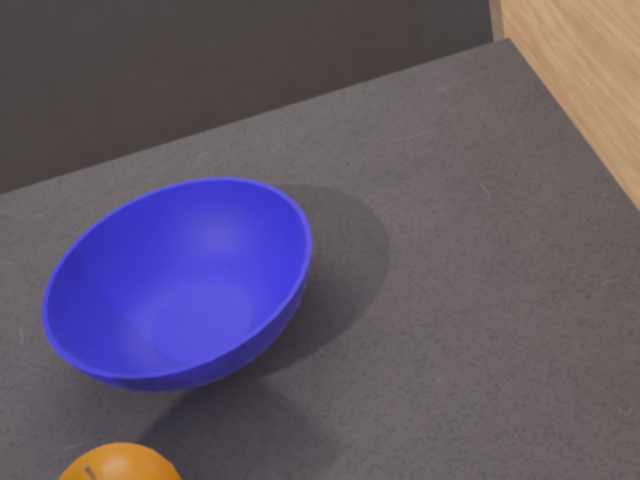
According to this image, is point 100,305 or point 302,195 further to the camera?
point 302,195

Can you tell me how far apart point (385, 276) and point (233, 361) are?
0.414ft

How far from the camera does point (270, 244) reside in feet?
1.943

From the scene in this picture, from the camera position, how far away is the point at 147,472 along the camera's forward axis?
43.8 cm

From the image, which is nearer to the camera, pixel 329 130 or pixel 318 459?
pixel 318 459

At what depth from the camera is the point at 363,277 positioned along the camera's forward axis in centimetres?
58.1

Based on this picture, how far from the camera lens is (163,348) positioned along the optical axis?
570 mm

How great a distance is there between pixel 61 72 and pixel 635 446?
0.586 meters

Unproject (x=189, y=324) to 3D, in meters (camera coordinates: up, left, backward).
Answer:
(-0.053, 0.082, -0.580)

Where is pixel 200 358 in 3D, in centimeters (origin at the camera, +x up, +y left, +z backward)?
(-7.1, 7.2, -55.6)

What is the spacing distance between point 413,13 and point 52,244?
390mm

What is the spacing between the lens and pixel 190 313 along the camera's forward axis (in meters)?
0.587

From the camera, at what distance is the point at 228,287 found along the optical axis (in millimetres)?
597

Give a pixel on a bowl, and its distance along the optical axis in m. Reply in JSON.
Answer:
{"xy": [180, 284], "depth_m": 0.608}

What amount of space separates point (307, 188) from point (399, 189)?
68mm

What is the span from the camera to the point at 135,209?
1.991 ft

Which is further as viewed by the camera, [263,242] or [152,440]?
[263,242]

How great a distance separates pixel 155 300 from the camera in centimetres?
60.2
